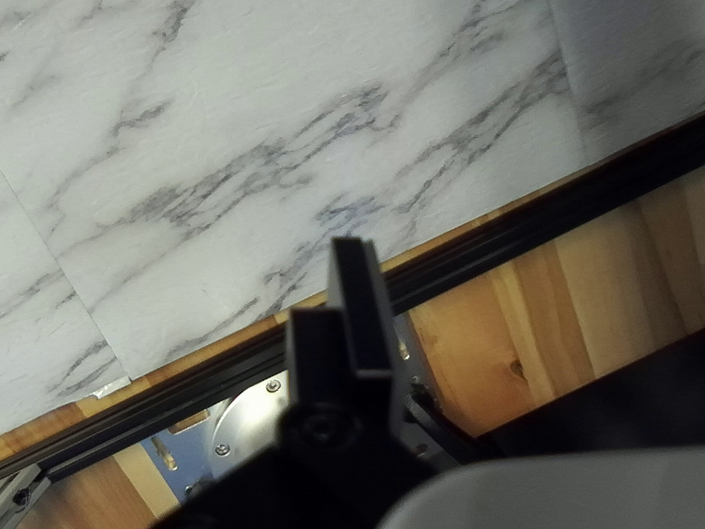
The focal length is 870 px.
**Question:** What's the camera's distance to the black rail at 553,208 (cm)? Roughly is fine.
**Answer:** It's 55 cm away.

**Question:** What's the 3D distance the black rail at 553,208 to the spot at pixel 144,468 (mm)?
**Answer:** About 307 mm.

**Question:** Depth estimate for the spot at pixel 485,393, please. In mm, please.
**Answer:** The spot at pixel 485,393 sits about 616 mm away.

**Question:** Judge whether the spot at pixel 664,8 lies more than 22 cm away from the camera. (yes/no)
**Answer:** Yes

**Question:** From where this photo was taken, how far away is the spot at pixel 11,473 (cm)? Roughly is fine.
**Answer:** 52 cm from the camera.

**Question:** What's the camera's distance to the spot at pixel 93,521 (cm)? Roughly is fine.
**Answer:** It's 57 cm away.

